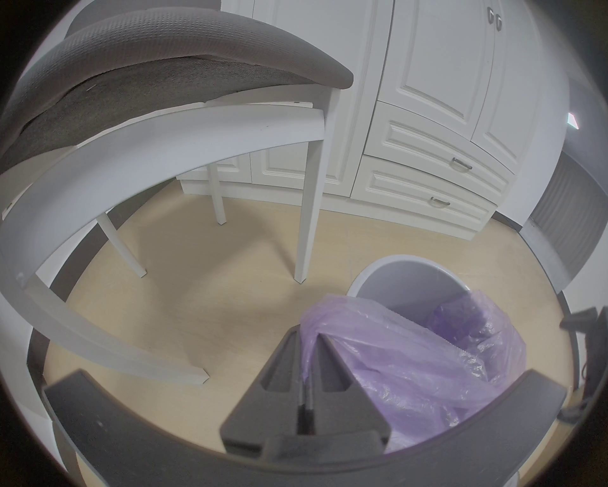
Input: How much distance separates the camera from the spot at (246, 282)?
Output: 419 millimetres.
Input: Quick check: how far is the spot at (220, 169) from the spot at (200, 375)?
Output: 687 millimetres.
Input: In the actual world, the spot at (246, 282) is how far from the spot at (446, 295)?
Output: 436 millimetres.
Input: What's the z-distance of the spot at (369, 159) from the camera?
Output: 511 millimetres.
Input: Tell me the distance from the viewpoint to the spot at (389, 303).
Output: 268 millimetres.
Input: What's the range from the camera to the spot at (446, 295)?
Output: 199 millimetres.
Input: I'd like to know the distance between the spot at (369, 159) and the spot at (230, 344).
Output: 679 millimetres.
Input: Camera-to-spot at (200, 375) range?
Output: 244 millimetres.
